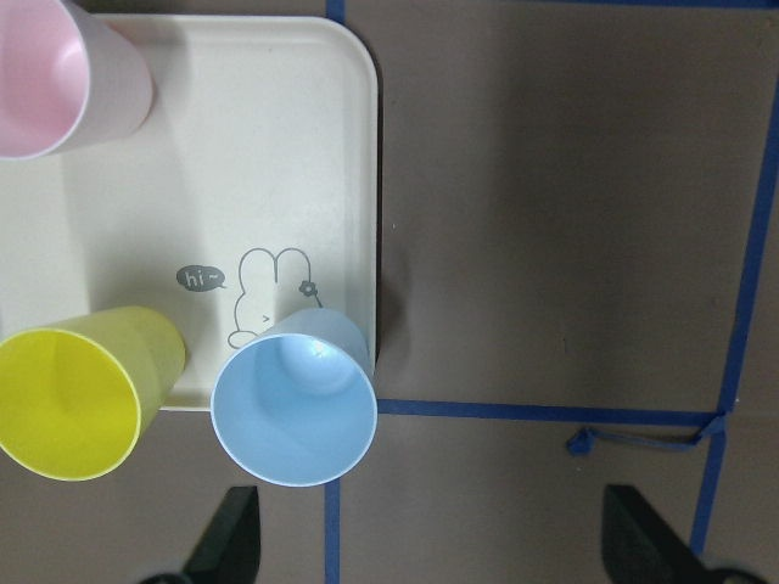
Q: From the tips of the fingers, how far forward along the approach axis is the light-blue cup near column 293, row 398 (mm)?
A: 162 mm
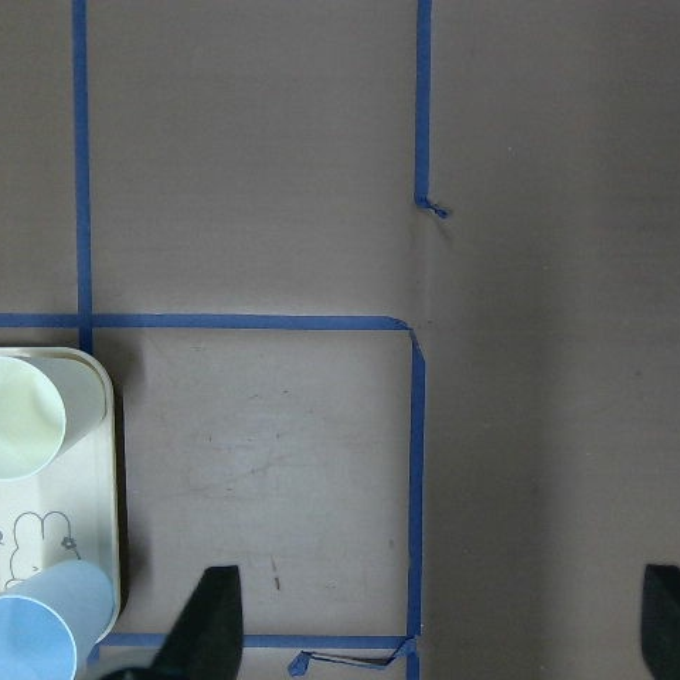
Q: From the tips of the fingers, how far forward along the approach axis is the light-blue cup (mm)?
A: 283 mm
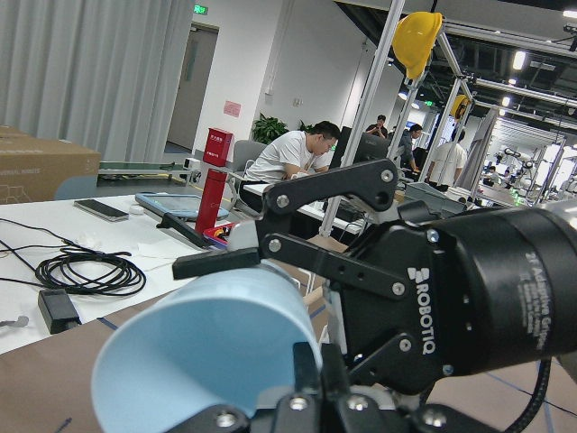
Q: From the tips of the fingers, how far forward along the approach axis is the light-blue cup (mm)?
A: 30 mm
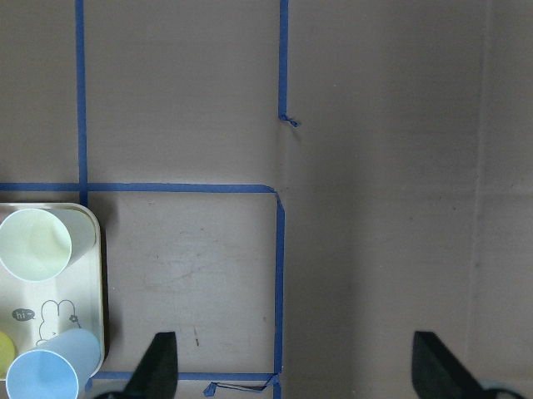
Q: From the tips of the fingers, how far forward along the approach axis is the light-blue cup (mm)?
A: 280 mm
